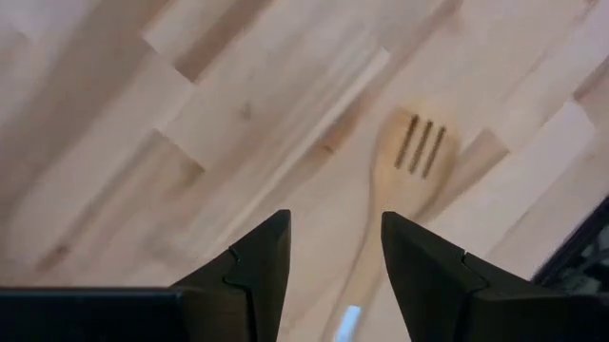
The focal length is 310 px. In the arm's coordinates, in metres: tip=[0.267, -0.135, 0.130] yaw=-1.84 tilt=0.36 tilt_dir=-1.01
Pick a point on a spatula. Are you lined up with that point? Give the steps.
Spatula: pixel (394, 195)
Going straight down, the gripper lands at: (279, 185)
Gap right in the image ≈ 0.086 m
Gap up in the image ≈ -0.008 m
Image right, in the arm's axes = (cos(yaw), sin(yaw)) = (cos(-1.84), sin(-1.84)) = (-0.266, -0.964)
Image up, in the arm's axes = (-sin(yaw), cos(yaw)) = (0.964, -0.266)
Move = gap right × image right + gap up × image up = 0.086 × (-0.266, -0.964) + (-0.008) × (0.964, -0.266) = (-0.031, -0.081) m
Target = tip + move = (0.267, -0.135) + (-0.031, -0.081) = (0.236, -0.216) m
Length of the move = √((-0.031)² + (-0.081)²) = 0.087 m
Lined up (within 0.02 m)? 0.087 ≥ 0.02, so no
